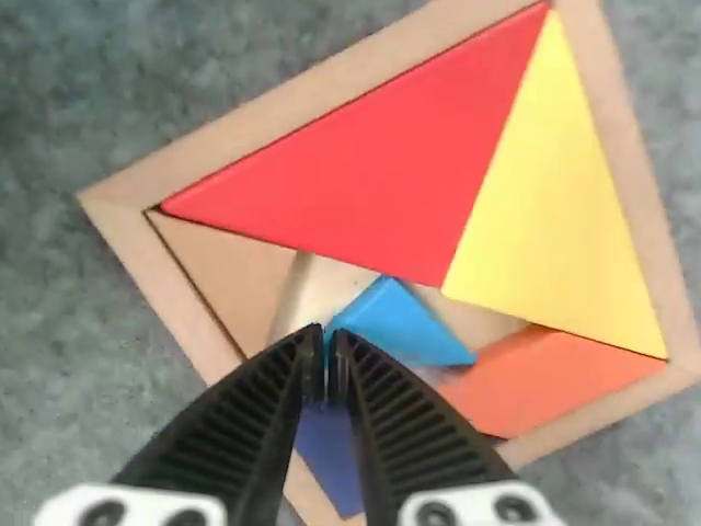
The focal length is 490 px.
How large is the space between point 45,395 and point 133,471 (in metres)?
0.069

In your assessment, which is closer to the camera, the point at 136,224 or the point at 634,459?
the point at 136,224

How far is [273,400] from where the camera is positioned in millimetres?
101

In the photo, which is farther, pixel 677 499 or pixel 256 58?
pixel 677 499

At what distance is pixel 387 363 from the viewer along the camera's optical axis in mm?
111

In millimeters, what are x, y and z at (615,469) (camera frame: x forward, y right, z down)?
(157, 80, 65)

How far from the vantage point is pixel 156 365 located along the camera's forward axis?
13.0 cm

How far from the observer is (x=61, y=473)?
136mm

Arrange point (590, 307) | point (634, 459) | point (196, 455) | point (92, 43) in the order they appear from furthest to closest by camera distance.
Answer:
point (634, 459), point (590, 307), point (92, 43), point (196, 455)

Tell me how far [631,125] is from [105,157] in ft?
0.401

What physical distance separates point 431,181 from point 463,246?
0.018m

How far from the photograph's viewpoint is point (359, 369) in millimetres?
110

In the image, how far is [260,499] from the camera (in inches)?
3.31

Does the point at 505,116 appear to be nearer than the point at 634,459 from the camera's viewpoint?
Yes

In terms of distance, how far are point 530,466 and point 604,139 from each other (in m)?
0.099

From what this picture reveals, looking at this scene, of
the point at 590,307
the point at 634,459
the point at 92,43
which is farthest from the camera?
the point at 634,459

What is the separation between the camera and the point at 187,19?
108mm

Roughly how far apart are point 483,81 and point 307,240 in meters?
0.053

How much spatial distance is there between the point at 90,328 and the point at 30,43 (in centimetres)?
6.7

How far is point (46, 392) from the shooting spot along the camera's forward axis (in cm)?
12.9

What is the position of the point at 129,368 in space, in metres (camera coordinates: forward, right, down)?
(0.130, -0.060, 0.027)

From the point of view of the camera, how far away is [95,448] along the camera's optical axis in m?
0.135

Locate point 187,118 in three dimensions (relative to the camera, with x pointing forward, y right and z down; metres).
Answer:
(0.114, -0.040, -0.033)
